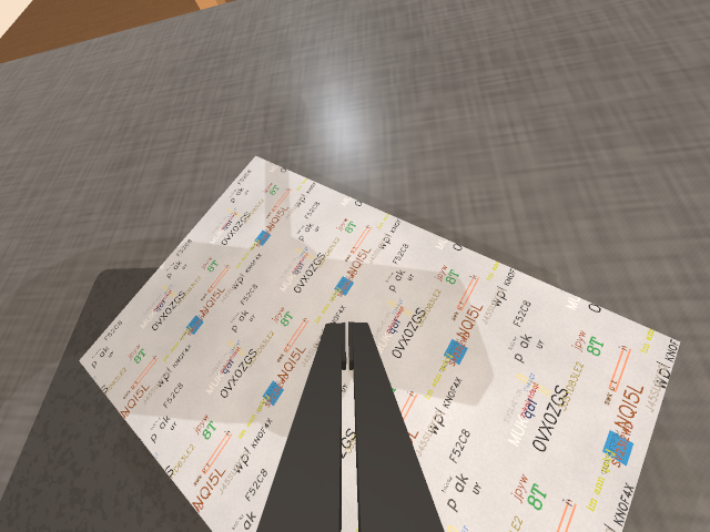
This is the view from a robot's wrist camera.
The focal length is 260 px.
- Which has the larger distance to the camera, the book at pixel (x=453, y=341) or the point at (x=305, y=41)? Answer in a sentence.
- In this photo, of the book at pixel (x=453, y=341) and the point at (x=305, y=41), the more distant one is the point at (x=305, y=41).
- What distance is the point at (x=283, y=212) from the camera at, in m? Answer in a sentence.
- The camera sees the point at (x=283, y=212) at a depth of 0.162 m.
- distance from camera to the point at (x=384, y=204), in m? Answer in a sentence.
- The camera is separated from the point at (x=384, y=204) by 0.193 m.
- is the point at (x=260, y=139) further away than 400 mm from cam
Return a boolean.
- false
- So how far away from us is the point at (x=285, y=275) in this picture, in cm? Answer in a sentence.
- The distance from the camera to the point at (x=285, y=275) is 14.6 cm.
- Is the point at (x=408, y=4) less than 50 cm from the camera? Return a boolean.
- true
